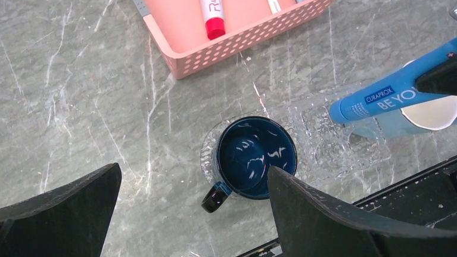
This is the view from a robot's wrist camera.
Reading the image line by line, starting at the top like a page of text, which of the blue toothpaste tube seen at (x=391, y=94) or the glossy dark blue mug seen at (x=255, y=147) comes earlier?

the blue toothpaste tube

To slip past the blue toothpaste tube seen at (x=391, y=94) without contact, should the gripper travel along the right or left part of the frame?

left

To crop this photo so the glossy dark blue mug seen at (x=255, y=147) is cut out but the blue toothpaste tube seen at (x=391, y=94) stays in, which side should be trimmed: right or left?

left

With a depth crop keeping only points closer than some threshold, which of the blue toothpaste tube seen at (x=391, y=94) or the glossy dark blue mug seen at (x=255, y=147) could be kept while the other is removed?

the blue toothpaste tube

In a depth map coloured red for near and blue for far, would the glossy dark blue mug seen at (x=255, y=147) be redder than the blue toothpaste tube seen at (x=391, y=94)?

no

With image rows numbered from the top starting at zero, is the row number of the glossy dark blue mug seen at (x=255, y=147) larger than that of the blue toothpaste tube seen at (x=391, y=94)?

yes

